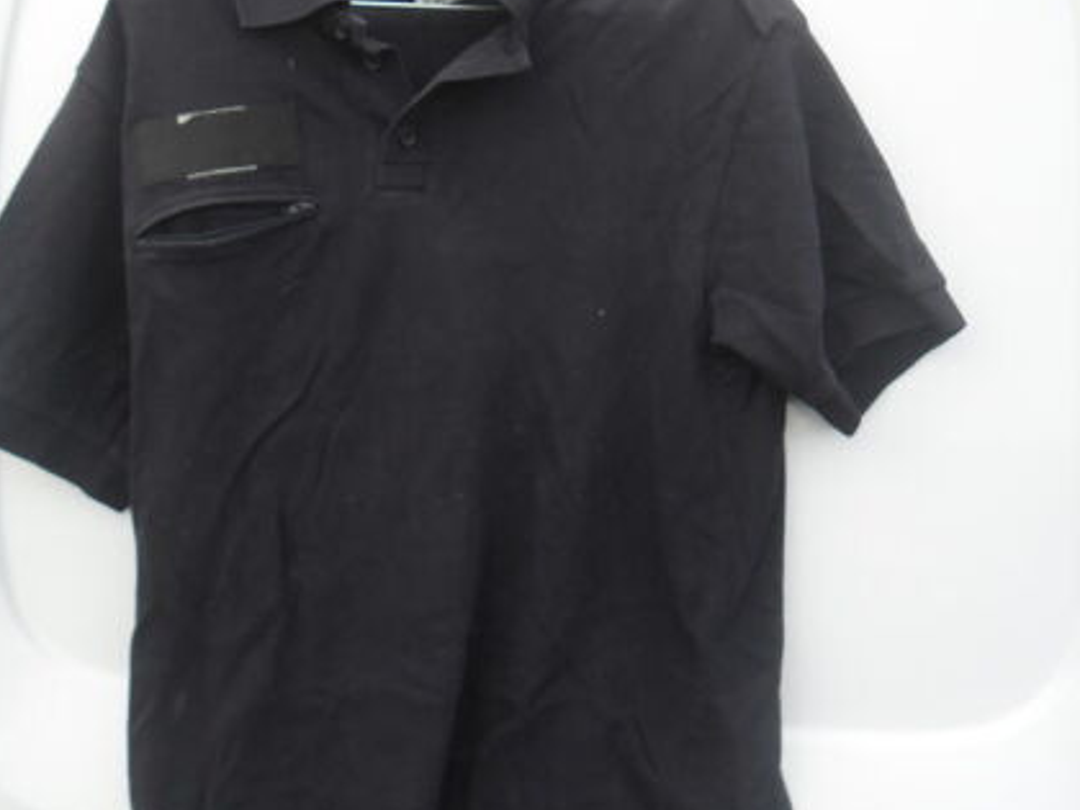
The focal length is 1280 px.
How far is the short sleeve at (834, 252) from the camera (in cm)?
84.0
